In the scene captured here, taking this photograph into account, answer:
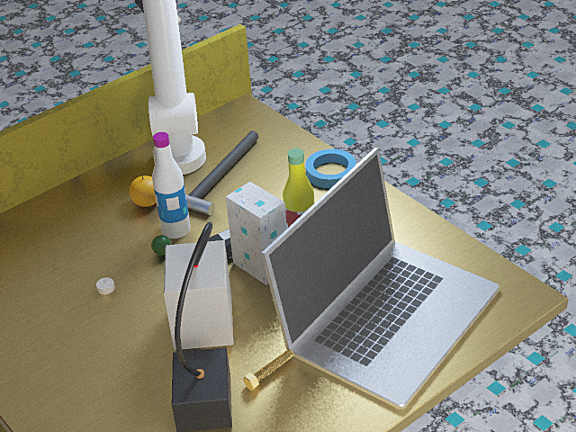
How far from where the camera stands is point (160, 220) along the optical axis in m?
2.08

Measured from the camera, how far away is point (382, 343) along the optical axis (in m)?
1.83

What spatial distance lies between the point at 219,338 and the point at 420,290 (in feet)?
1.26

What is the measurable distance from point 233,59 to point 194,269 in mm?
763

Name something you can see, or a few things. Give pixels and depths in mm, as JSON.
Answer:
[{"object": "bolt", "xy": [266, 370], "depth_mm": 1787}]

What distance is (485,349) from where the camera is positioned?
1.82 m

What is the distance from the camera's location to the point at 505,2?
4.31 meters

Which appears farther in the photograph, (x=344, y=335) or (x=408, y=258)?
(x=408, y=258)

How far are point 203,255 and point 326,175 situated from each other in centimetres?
44.9

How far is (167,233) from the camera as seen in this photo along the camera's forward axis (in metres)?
2.09

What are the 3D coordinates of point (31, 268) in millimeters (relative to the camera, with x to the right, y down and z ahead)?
(-506, 104, 2052)

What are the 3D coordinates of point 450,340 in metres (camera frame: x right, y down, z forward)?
(0.285, 0.219, 1.824)

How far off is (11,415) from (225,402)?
1.252ft

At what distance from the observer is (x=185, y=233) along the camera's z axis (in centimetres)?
210.2

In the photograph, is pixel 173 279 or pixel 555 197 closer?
pixel 173 279

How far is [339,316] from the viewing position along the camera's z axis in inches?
74.21

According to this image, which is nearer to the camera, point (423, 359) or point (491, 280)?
point (423, 359)

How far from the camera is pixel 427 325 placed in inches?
73.04
